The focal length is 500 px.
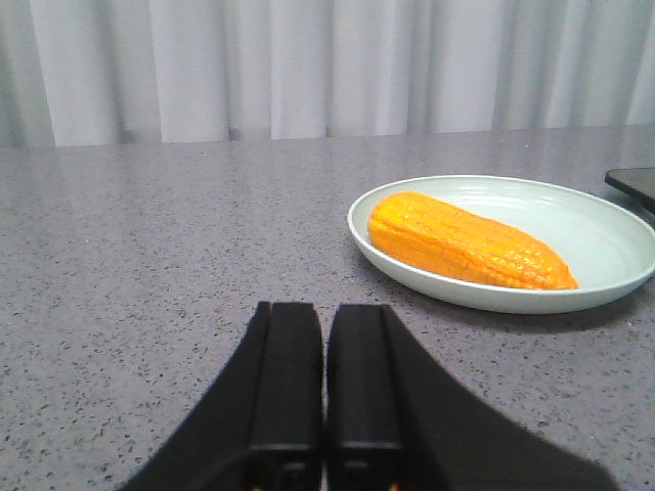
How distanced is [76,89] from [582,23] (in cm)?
66.8

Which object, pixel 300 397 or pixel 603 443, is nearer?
pixel 300 397

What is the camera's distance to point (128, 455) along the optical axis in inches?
7.75

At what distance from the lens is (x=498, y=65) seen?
695 mm

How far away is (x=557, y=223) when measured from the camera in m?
0.387

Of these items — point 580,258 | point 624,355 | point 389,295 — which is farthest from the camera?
point 580,258

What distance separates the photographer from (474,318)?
0.916 ft

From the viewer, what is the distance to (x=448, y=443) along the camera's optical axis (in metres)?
0.065

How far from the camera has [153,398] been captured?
0.742 ft

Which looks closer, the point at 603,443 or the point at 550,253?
the point at 603,443

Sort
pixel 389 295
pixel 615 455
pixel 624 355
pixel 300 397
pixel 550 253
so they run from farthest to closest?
1. pixel 389 295
2. pixel 550 253
3. pixel 624 355
4. pixel 615 455
5. pixel 300 397

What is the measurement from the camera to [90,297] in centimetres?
31.0

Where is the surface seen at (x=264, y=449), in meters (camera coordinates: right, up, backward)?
(-0.009, -0.032, -0.071)

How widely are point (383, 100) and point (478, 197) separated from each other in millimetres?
304

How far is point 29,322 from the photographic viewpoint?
28.5 cm

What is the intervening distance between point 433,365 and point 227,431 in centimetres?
3.6

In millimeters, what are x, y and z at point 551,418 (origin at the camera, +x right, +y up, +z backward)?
(93, -82, -210)

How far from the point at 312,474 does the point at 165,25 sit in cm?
62.4

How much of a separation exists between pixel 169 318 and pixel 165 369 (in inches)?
1.79

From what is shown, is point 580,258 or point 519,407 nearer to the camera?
point 519,407

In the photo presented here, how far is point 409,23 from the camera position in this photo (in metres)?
0.658

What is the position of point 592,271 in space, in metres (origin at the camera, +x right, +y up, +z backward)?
(0.167, -0.031, -0.321)

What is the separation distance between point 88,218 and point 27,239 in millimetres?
51
